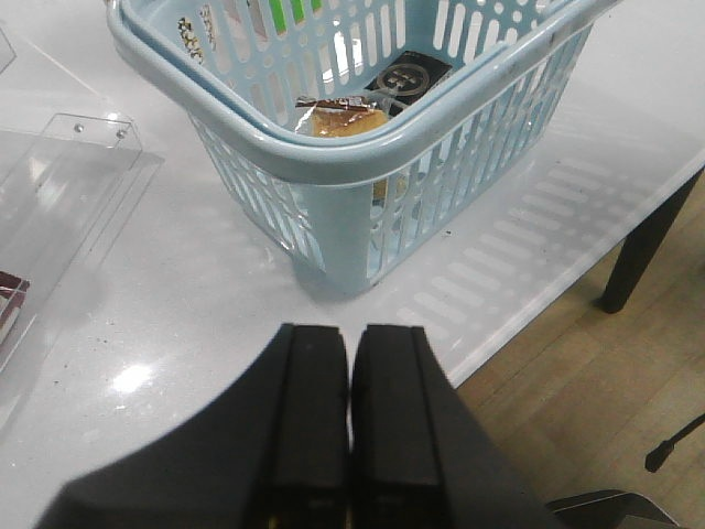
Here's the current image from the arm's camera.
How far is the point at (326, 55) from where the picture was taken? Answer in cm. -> ~48.5 cm
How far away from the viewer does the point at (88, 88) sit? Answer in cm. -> ~57.7 cm
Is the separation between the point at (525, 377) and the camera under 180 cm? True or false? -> true
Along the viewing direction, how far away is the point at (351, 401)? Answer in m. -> ~0.099 m
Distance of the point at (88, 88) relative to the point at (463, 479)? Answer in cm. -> ~61.7 cm
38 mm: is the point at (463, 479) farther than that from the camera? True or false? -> true
